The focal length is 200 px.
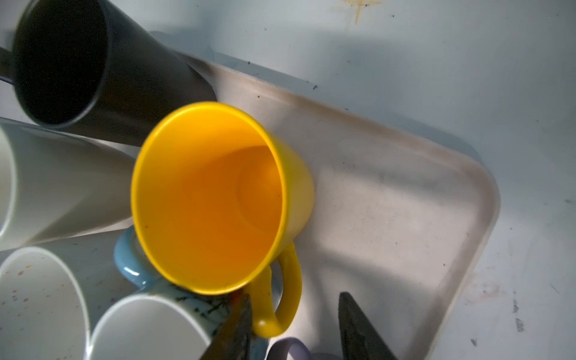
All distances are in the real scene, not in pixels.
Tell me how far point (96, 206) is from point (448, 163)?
0.273 m

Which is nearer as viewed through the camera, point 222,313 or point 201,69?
point 222,313

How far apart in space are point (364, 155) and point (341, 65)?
78 millimetres

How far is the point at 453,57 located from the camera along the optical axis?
0.158 meters

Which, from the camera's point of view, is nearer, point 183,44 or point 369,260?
point 369,260

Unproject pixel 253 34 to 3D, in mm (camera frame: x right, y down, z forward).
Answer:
(-38, -139, 196)

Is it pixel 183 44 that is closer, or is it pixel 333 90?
pixel 333 90

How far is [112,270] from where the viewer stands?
0.132 m

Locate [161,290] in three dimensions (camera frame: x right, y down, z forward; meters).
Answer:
(-0.063, 0.046, 0.096)

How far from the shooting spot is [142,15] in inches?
8.91

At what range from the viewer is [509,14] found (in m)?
0.151

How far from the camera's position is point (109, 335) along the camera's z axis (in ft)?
0.340

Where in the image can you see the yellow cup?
(211, 199)

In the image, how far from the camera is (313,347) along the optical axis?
0.178 metres

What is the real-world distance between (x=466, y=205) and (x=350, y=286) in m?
0.106

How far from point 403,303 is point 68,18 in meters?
0.301

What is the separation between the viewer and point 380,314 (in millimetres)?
166

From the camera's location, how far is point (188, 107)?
0.089 meters
